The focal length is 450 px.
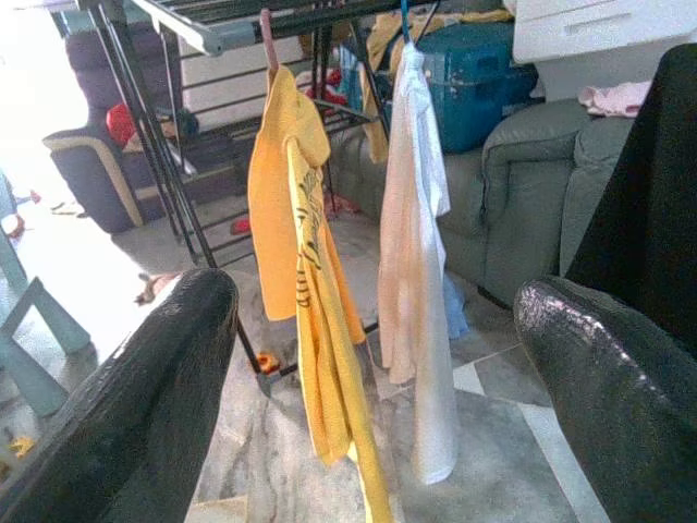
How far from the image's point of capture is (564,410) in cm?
8.2

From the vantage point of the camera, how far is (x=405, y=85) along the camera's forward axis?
0.515 metres

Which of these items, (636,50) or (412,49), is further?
(636,50)

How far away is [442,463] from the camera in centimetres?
63.6

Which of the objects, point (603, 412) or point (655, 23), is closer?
point (603, 412)

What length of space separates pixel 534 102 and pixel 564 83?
10.5 cm

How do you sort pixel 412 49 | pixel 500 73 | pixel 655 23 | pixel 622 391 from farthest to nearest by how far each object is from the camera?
pixel 500 73 > pixel 655 23 > pixel 412 49 > pixel 622 391

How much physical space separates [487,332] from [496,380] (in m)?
0.148

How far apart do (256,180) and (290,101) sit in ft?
0.297

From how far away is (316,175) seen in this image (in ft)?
1.668

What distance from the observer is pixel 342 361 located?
444 millimetres

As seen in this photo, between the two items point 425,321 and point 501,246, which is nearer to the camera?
point 425,321

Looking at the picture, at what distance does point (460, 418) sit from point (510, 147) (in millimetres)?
571

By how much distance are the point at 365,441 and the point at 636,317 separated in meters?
0.468

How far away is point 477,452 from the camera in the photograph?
0.856 metres

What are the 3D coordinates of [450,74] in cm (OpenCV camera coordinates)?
(21.4, -41.0, 95.4)

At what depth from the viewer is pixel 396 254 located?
605 mm

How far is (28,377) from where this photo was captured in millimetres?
1005

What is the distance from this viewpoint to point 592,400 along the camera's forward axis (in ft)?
0.240

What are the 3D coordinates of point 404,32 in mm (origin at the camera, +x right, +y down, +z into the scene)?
(61, -269, 510)

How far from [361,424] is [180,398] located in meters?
0.443

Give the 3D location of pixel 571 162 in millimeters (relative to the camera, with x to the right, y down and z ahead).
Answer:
(413, -186, 821)

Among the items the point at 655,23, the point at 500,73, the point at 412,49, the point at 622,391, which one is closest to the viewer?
the point at 622,391
